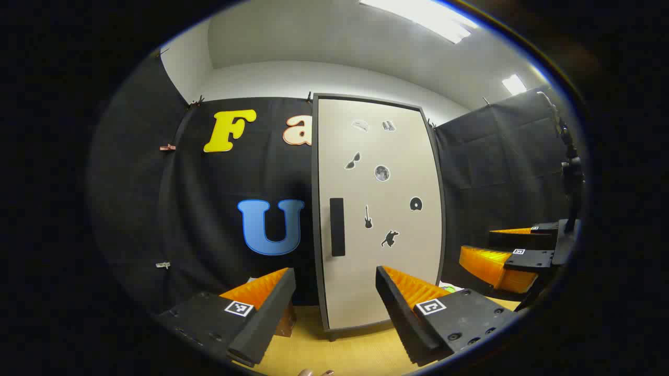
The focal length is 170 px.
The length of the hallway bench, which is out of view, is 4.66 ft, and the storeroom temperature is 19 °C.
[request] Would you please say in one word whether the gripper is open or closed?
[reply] Open
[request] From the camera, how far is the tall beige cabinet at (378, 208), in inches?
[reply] approx. 15.7in
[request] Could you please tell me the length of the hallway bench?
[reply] The hallway bench is 4.66 ft long.
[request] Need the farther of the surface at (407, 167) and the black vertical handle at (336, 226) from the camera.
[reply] the surface at (407, 167)
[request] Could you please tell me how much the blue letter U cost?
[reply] Sorry, the photo can't show that.
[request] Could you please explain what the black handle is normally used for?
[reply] It is normally used for pulling a door open or closed.
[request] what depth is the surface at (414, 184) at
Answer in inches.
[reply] approx. 16.5in
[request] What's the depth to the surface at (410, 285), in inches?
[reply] approx. 3.8in
